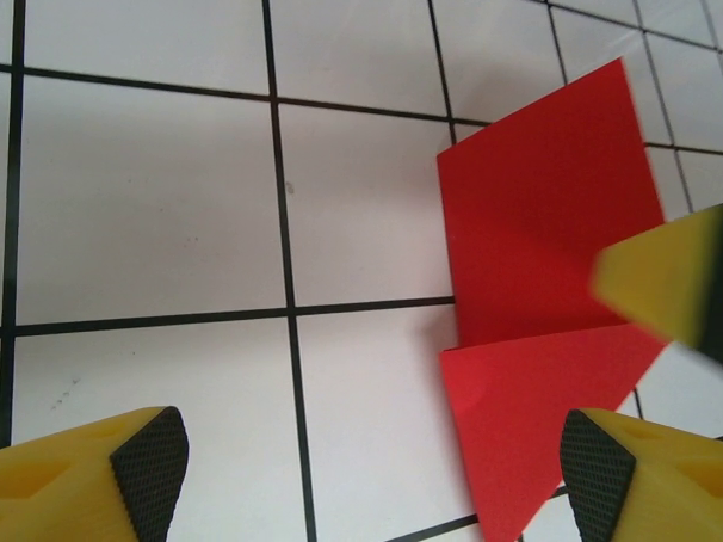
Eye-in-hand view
Checking alignment with the red paper located at (550, 184): does the arm go left or right?
Right
Which direction, up or down in its own view, must the hand go to point right at the red paper located at (550, 184)?
Up
How far forward along the approach axis does the red paper located at (550, 184) sit relative to the gripper's fingertips (metres)?
~0.122m
